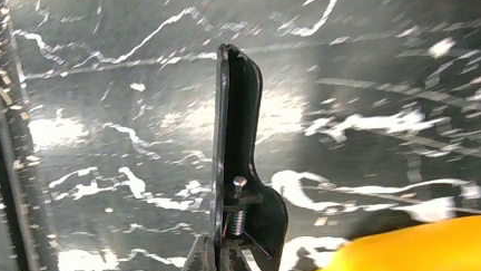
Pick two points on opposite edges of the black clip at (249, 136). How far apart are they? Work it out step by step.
Real size: about 6.6 cm
Edges: (249, 57), (251, 253)
Size in the image = sqrt((251 - 249)^2 + (253 - 57)^2) = 196 px
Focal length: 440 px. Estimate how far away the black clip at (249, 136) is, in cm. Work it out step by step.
Distance = focal length * real size / size in the image = 440 * 6.6 / 196 = 14.8 cm
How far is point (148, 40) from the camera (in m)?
0.26
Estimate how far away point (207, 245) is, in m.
0.14
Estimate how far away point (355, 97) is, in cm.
22.4
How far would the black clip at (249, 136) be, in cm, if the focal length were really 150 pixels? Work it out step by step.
Distance = focal length * real size / size in the image = 150 * 6.6 / 196 = 5.1 cm
